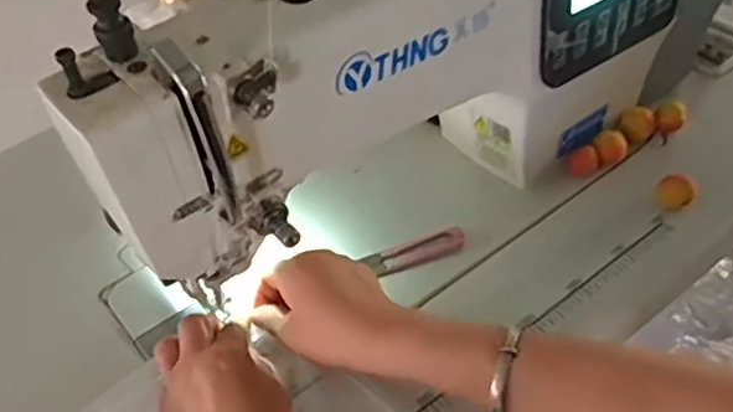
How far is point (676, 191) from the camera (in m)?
0.57
